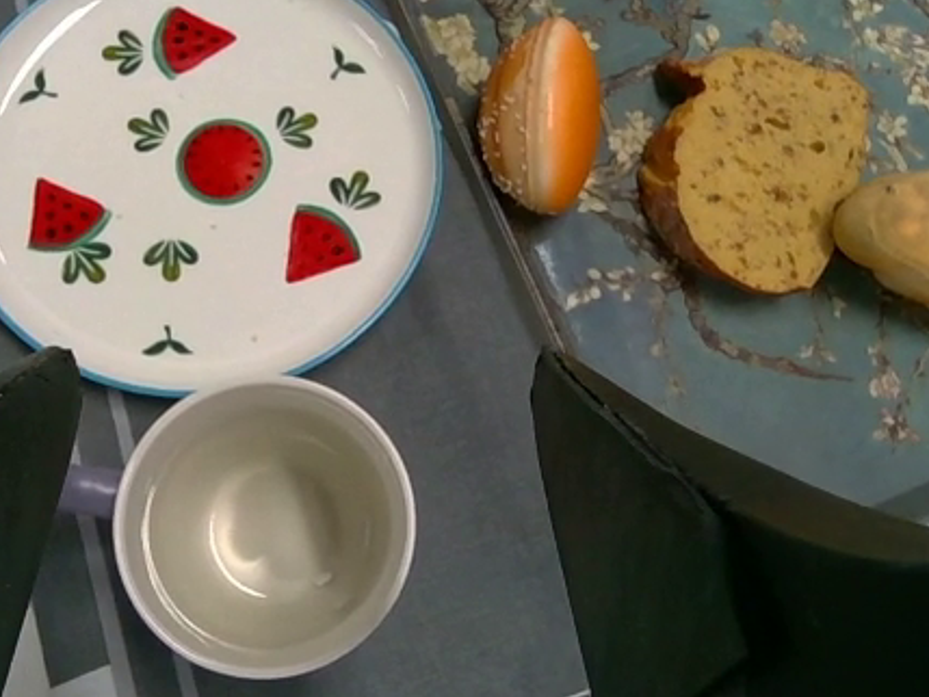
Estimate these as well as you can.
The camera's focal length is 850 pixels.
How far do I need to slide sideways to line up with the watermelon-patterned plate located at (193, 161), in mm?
left: 58 mm
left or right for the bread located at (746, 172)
right
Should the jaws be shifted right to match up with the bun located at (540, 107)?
yes
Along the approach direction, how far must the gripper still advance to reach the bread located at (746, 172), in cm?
roughly 18.0 cm
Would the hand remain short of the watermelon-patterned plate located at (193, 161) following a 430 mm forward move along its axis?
no
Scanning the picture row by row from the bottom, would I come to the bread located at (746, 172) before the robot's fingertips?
no
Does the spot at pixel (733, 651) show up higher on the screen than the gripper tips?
no
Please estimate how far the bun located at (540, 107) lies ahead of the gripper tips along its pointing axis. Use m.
roughly 0.181 m
